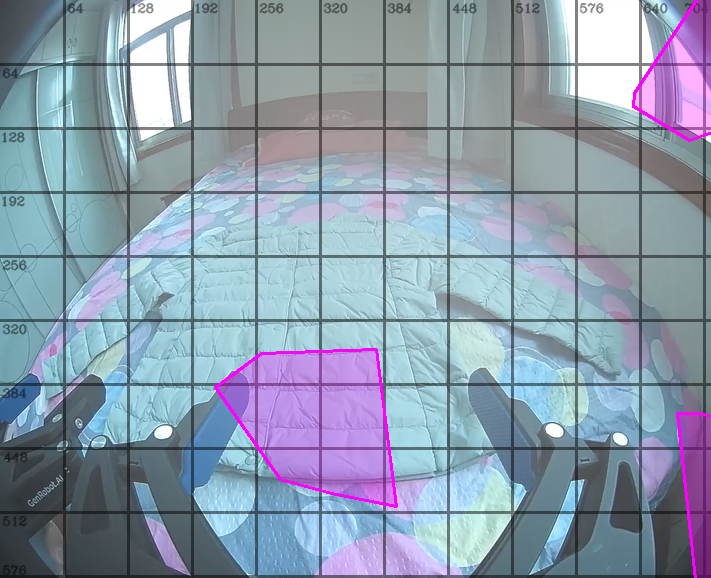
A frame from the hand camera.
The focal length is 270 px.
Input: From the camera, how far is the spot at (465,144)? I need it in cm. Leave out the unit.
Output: 90.5
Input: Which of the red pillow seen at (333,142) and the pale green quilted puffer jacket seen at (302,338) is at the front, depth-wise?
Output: pale green quilted puffer jacket
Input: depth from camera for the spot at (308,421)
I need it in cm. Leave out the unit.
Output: 24.9
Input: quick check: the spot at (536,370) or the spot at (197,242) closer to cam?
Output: spot at (536,370)
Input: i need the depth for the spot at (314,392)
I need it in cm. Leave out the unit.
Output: 27.9
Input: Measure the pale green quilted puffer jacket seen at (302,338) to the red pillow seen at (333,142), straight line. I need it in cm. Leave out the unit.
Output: 136.0
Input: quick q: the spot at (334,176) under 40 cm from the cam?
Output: No
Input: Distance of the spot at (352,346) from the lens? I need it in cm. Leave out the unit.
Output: 33.4
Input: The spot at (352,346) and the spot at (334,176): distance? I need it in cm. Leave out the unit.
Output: 82.2
